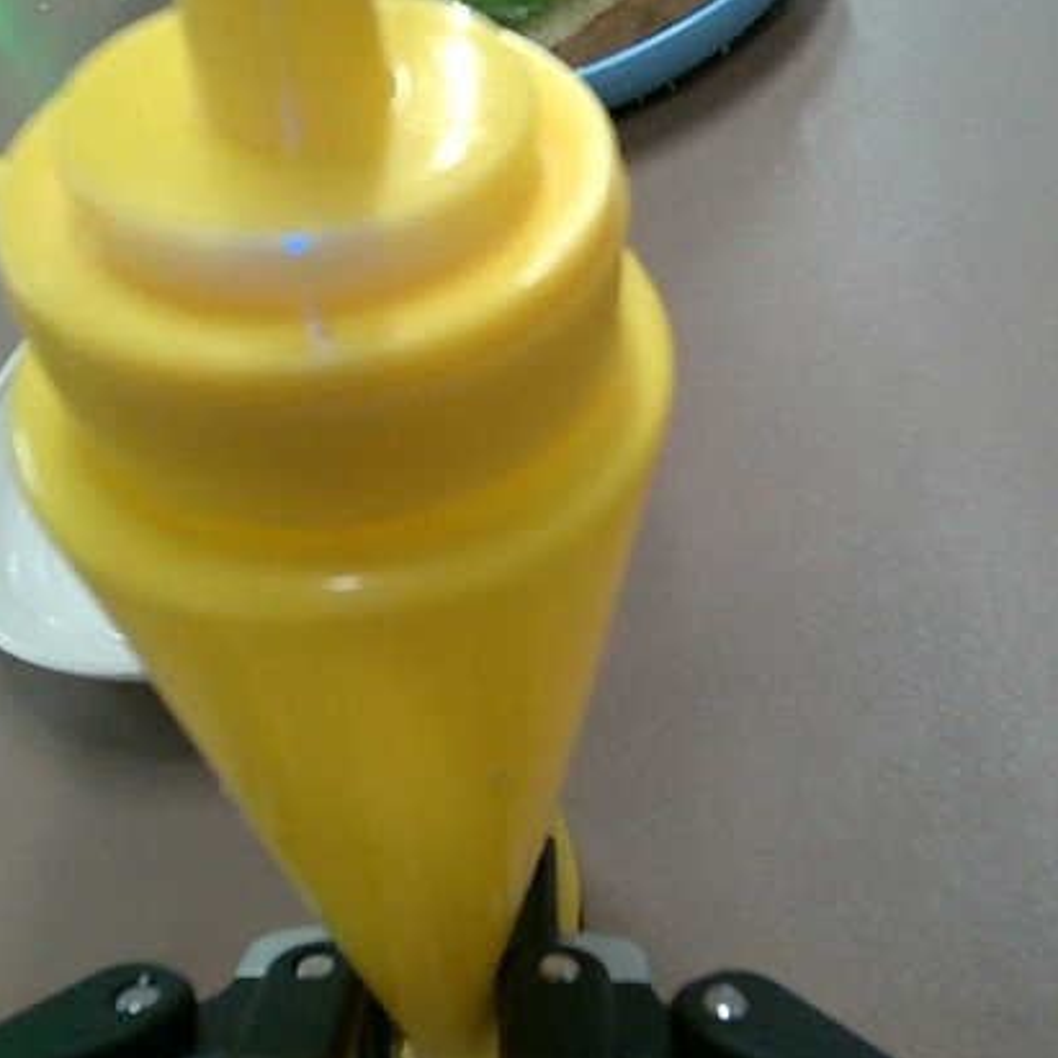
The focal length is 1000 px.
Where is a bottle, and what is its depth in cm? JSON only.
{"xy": [341, 389], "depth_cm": 5.6}
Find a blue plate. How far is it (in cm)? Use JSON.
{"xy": [678, 47], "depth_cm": 30.4}
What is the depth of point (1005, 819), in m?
0.16
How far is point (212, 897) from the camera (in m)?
0.20
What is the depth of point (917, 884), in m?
0.16
